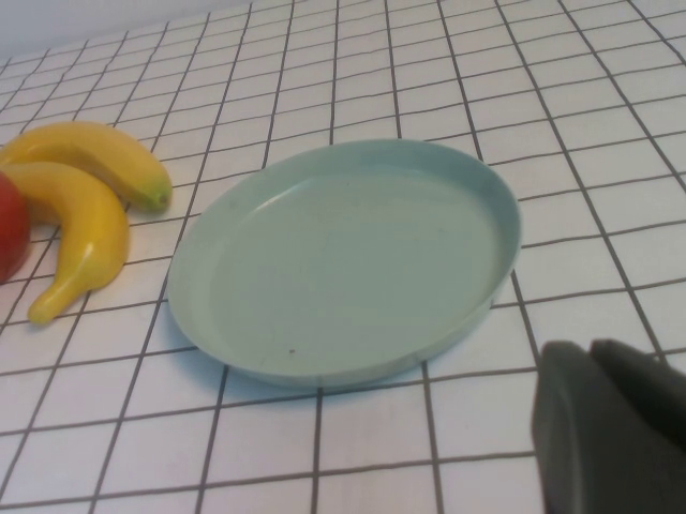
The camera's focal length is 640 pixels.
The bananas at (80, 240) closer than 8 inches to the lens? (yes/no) No.
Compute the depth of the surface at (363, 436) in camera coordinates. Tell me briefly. Around 10.3 inches.
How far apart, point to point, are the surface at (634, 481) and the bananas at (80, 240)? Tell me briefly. Roughly 13.6 inches in a straight line.
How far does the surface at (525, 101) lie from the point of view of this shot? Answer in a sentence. The camera is 17.0 inches from the surface at (525, 101).
